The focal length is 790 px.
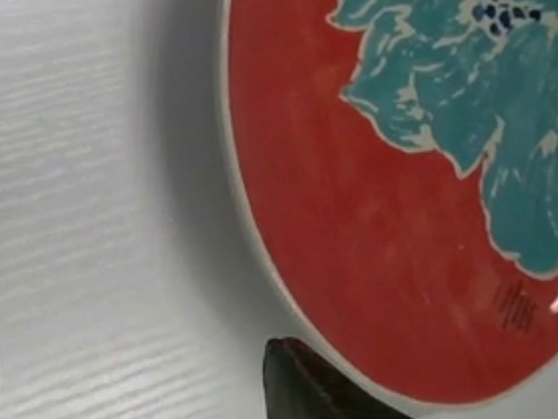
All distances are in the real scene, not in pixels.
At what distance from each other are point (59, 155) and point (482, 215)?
0.536 ft

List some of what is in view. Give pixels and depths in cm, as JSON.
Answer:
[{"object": "red-and-teal plate", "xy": [432, 95], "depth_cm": 28.5}]

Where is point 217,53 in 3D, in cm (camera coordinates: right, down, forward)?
(-1.7, -4.1, 21.1)

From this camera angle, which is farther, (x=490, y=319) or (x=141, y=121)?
(x=490, y=319)

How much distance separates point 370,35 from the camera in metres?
0.265

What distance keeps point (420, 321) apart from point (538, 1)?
5.27 inches

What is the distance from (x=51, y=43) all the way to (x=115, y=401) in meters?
0.102

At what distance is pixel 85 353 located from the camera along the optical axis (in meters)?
0.213

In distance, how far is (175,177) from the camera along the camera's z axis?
23.1 centimetres

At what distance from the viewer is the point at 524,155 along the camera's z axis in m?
0.315

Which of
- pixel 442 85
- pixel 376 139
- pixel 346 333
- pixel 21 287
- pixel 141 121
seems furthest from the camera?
pixel 442 85

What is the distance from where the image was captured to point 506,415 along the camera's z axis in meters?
0.334

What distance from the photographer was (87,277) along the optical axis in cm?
21.3

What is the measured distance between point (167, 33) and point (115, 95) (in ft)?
0.083

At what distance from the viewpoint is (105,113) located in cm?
21.6

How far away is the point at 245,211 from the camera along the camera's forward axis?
0.216 meters

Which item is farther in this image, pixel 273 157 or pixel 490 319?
pixel 490 319

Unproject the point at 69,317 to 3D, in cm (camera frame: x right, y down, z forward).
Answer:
(-5.8, 3.0, 21.0)
